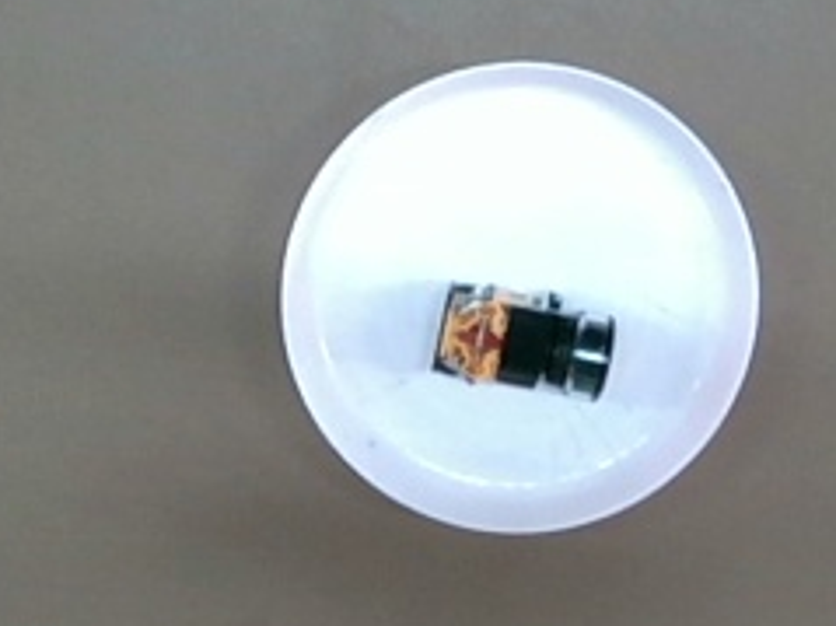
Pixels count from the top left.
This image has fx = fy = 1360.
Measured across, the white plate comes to 7.2 inches.
